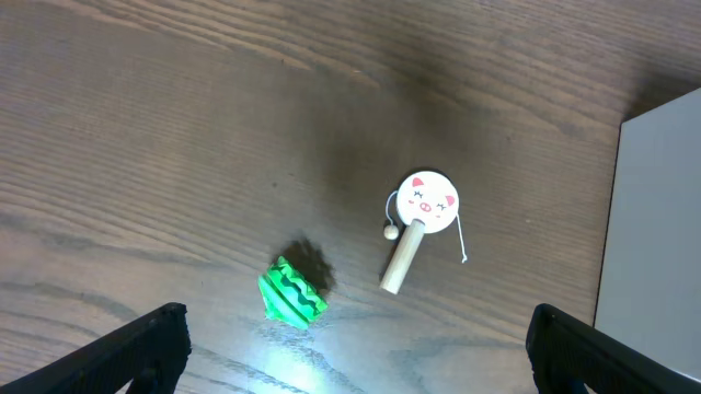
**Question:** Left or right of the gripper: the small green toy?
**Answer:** left

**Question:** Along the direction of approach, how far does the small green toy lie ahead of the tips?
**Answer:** approx. 4.4 inches

